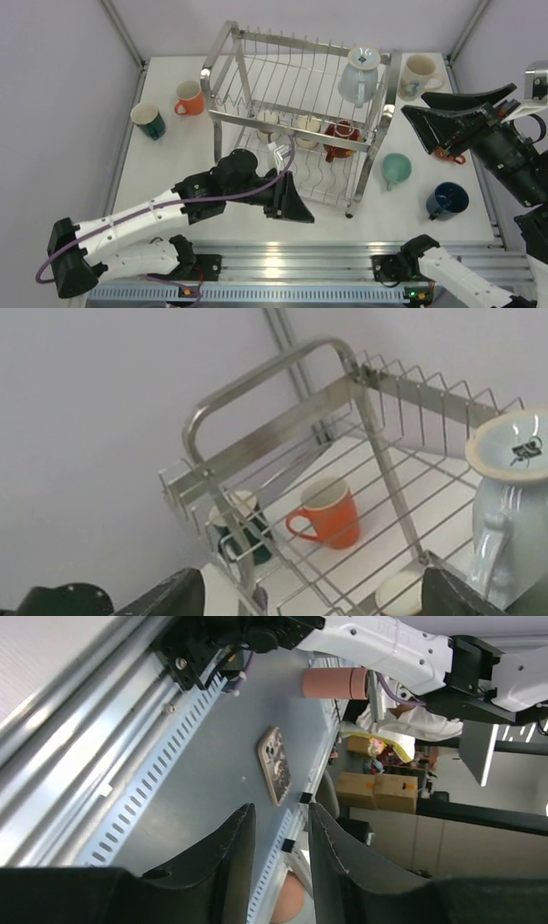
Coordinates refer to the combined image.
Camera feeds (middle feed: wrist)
The orange mug located at (329,516) is roughly 11 centimeters across.
Between the blue-grey mug located at (529,501) and the rack located at (271,437), the one that comes first in depth is the blue-grey mug.
The distance between the camera and the orange mug located at (329,516) comes out to 89 centimeters.
